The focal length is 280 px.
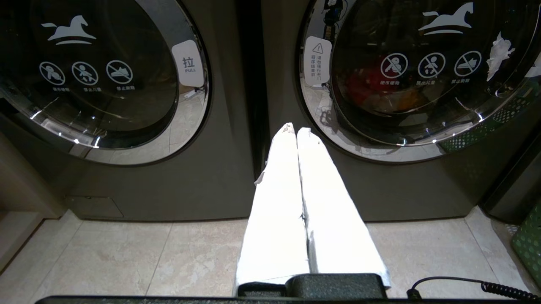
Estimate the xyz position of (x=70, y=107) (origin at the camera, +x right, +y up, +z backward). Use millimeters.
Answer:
(-487, 117, -691)

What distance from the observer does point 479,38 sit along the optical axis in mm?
543

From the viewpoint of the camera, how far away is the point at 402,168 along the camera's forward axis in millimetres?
765

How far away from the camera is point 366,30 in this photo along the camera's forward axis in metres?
0.54

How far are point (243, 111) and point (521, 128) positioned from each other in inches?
27.34

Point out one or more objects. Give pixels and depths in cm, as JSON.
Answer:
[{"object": "clothes", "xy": [380, 89], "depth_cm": 62.4}]

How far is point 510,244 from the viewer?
85.6cm

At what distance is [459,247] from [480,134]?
395 millimetres

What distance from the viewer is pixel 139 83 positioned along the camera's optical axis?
0.64 m

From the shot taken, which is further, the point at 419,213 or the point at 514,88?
the point at 419,213

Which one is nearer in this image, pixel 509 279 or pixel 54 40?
pixel 54 40

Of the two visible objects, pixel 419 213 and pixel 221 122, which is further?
pixel 419 213

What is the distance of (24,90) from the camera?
0.67 m

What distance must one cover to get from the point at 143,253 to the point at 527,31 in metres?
1.16

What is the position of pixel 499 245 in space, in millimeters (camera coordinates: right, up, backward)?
(729, -289, -860)

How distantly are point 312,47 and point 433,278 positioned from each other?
2.412 ft

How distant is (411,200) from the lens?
86.0 cm

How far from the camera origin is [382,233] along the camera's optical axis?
916 millimetres
